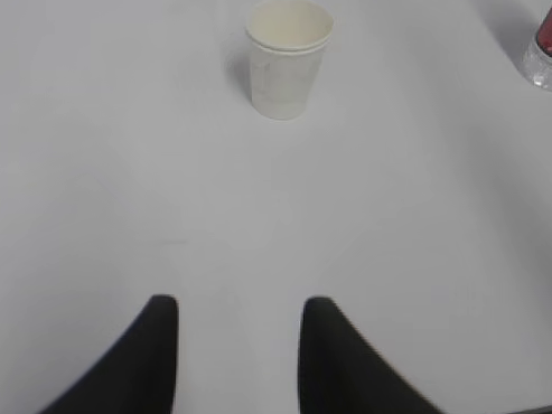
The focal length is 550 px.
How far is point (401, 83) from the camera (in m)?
0.520
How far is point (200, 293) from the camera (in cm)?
37.1
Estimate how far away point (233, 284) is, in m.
0.376
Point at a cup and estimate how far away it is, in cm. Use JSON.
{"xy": [290, 28], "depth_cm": 46.4}
